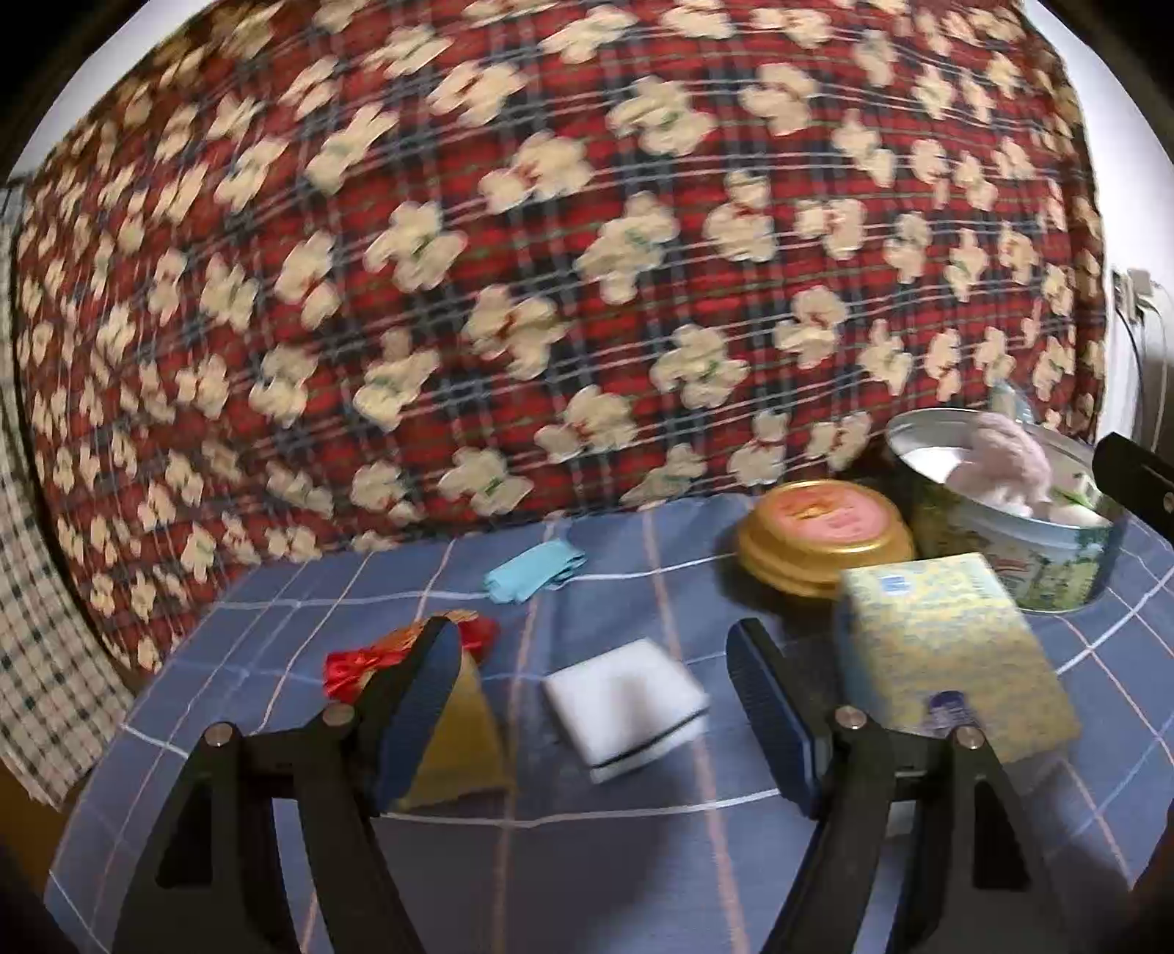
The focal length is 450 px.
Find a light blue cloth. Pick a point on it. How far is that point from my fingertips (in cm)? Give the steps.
Where the fingertips would meet: pixel (591, 623), depth ≈ 13.1 cm
Light blue cloth: pixel (552, 561), depth ≈ 32.9 cm
Forward = object depth - fingertip depth = 32.9 - 13.1 = 19.8 cm
Right of the fingertips ≈ -2.9 cm
Down from the fingertips ≈ 0.7 cm
Straight-line distance = √(forward² + right² + down²) = √(19.8² + (-2.9)² + 0.7²) = 20.0 cm
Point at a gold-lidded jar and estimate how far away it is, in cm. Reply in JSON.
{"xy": [808, 531], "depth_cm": 24.5}
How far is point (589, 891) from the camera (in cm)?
12.8
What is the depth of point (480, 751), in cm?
16.3
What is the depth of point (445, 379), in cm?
33.0
